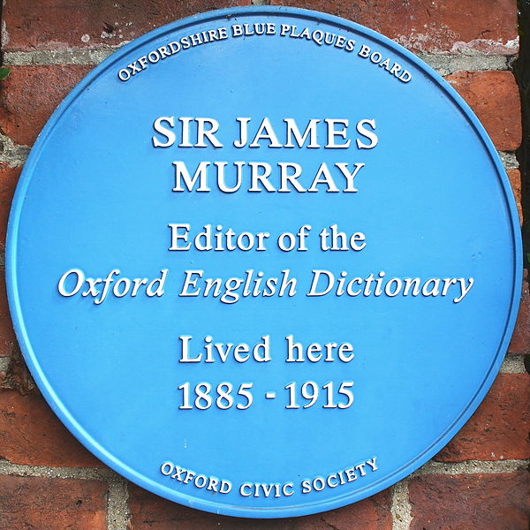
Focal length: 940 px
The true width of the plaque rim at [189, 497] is 0.399 m.
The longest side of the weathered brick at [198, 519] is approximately 0.204 m.
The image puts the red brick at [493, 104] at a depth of 0.775 m.
